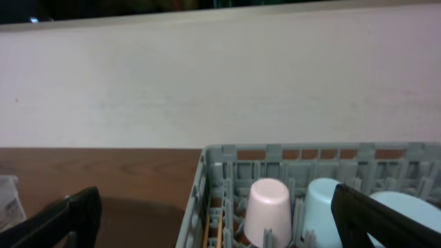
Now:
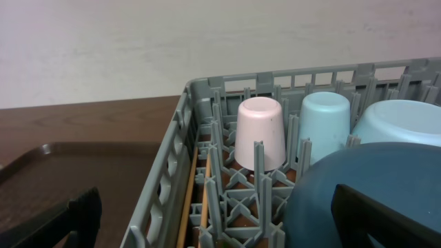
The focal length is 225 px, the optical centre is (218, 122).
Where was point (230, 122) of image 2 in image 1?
[240, 188]
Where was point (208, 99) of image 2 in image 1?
[220, 164]
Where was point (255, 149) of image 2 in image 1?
[264, 237]
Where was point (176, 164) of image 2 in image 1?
[192, 241]
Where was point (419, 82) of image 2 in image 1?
[418, 163]
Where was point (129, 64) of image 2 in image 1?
[148, 118]
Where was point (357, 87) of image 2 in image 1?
[359, 162]
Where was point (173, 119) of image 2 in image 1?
[191, 195]
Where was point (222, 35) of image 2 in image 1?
[236, 100]
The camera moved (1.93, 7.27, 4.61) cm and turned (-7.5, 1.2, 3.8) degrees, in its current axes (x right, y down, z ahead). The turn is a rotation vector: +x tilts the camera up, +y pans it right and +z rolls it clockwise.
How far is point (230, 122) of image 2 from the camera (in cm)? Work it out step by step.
Match in image 1: (240, 188)
Lens distortion: small
Corrected for the turn = (240, 188) rotated by (7.5, -1.2, -3.8) degrees = (238, 156)
Shift in y = 156 - 122 = 34 px
Pixels from centre = 156 - 122 = 34 px
Depth = (focal length * move down - pixels from centre * move ahead) / shift = (225 * 7.27 - 34 * 4.61) / 34 = (1635.75 - 156.74) / 34 = 1479.01 / 34 = 43.5 cm
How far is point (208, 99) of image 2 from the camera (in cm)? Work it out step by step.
Match in image 1: (220, 164)
Lens distortion: small
Corrected for the turn = (220, 164) rotated by (7.5, -1.2, -3.8) degrees = (217, 134)
Shift in y = 134 - 99 = 35 px
Pixels from centre = 134 - 122 = 12 px
Depth = (focal length * move down - pixels from centre * move ahead) / shift = (225 * 7.27 - 12 * 4.61) / 35 = (1635.75 - 55.32) / 35 = 1580.43 / 35 = 45.2 cm
